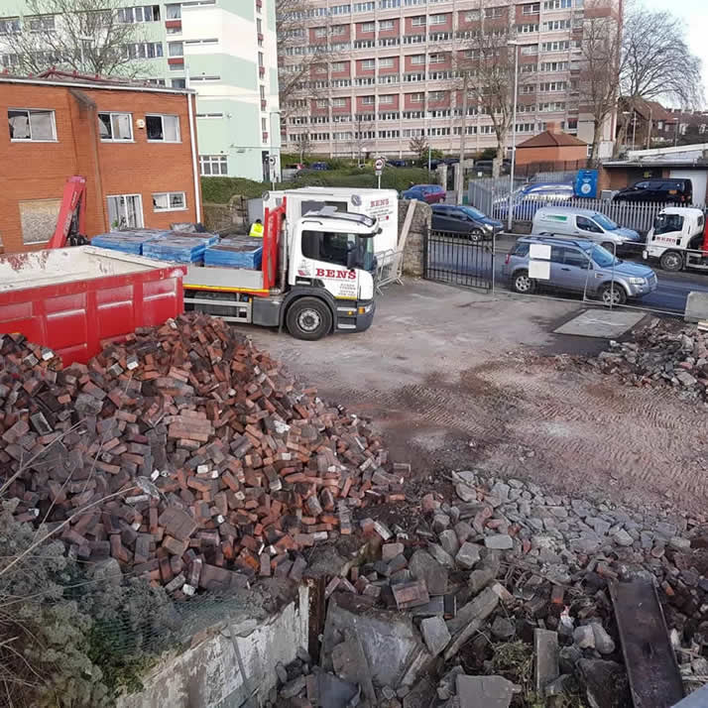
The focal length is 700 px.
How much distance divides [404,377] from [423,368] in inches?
27.9

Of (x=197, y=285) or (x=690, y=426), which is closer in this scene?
(x=690, y=426)

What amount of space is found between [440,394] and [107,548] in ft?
23.9

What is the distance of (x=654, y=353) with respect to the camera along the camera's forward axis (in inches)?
546

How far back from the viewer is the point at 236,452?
25.4 ft

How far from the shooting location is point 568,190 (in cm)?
3728

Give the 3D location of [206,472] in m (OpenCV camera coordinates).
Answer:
(-1.55, 1.25, 7.36)

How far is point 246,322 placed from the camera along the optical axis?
50.4 feet

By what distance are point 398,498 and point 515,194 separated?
32107mm

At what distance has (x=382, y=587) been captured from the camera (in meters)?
6.67

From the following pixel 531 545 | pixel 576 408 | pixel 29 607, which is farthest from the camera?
pixel 576 408

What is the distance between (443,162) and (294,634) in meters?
66.5

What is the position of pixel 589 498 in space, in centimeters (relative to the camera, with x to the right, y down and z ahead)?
(292, 179, 867)

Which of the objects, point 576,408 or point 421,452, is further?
point 576,408

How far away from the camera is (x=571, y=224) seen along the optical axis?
85.0 ft

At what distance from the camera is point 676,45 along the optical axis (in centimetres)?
6788

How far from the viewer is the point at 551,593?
6707 mm

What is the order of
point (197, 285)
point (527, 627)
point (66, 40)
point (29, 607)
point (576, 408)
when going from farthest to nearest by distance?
point (66, 40) > point (197, 285) > point (576, 408) > point (527, 627) > point (29, 607)

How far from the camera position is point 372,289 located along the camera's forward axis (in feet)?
49.8

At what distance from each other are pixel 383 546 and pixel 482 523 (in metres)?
1.29

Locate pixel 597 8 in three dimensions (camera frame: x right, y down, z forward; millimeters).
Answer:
(25796, -36619, 74000)

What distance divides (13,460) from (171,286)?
4.50 metres

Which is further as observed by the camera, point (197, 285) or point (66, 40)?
point (66, 40)
